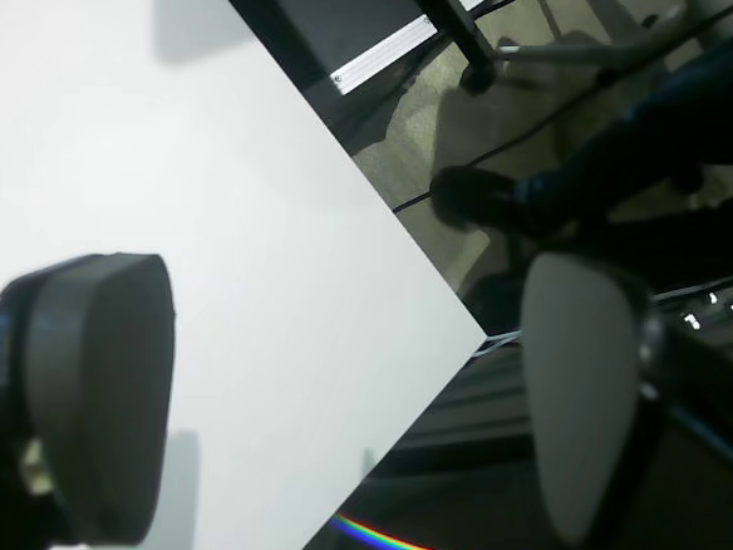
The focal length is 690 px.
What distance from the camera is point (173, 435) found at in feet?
0.757

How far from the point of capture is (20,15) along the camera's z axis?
9.78 inches

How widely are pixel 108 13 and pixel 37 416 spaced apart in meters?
0.227

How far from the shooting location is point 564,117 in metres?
1.315

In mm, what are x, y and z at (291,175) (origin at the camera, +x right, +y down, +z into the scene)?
(-30, -40, 284)

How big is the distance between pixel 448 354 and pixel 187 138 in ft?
0.449

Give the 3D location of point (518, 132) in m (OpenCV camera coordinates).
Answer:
(0.280, -0.258, 1.283)

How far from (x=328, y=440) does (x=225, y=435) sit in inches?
1.58

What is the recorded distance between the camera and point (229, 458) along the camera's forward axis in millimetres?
237

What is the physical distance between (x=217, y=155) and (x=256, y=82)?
0.039m

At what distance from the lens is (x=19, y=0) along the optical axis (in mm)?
250

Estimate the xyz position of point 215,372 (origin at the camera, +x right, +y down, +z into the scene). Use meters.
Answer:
(-0.054, 0.035, 0.244)

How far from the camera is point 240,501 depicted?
9.25 inches

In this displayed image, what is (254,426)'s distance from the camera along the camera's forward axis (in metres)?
0.245

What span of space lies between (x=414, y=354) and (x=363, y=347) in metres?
0.024

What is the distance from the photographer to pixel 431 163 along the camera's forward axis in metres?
1.181

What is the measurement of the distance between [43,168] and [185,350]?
7.7cm

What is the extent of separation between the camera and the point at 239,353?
0.822 feet
